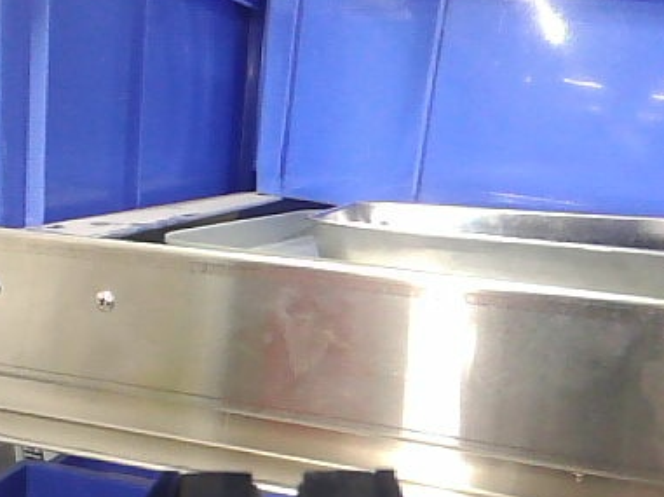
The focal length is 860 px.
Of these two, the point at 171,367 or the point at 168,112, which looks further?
the point at 168,112

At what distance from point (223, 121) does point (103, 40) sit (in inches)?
8.15

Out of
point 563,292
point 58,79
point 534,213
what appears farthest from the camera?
point 534,213

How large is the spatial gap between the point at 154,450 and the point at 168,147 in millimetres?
291

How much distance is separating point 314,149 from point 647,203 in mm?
233

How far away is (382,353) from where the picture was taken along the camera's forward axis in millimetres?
334

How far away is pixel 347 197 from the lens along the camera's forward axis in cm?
63.8

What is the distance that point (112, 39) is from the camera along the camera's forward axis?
50.8cm

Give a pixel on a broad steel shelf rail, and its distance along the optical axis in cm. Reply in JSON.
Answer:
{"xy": [286, 354], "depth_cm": 34.4}

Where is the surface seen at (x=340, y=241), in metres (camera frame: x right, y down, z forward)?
(0.004, -0.004, 0.438)

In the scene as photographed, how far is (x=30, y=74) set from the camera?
1.429 ft

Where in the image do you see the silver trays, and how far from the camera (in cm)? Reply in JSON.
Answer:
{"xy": [556, 251], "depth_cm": 41.7}

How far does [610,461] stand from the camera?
0.32m

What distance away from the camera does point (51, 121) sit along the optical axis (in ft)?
1.47

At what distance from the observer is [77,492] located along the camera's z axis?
3.210ft

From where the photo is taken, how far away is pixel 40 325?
0.37 meters

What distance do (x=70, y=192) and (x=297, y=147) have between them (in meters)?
0.21

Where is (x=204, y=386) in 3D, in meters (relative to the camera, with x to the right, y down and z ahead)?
(-0.053, 0.057, 0.354)

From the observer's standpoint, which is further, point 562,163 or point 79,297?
point 562,163
